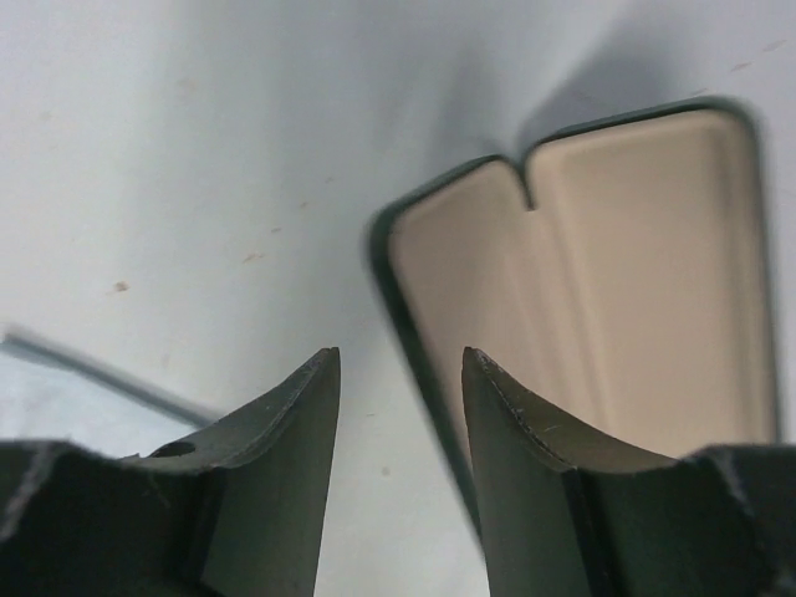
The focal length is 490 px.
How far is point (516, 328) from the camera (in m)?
0.209
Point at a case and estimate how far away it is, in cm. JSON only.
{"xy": [601, 264], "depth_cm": 19.8}
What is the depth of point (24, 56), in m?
0.171
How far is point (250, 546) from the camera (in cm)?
6.6
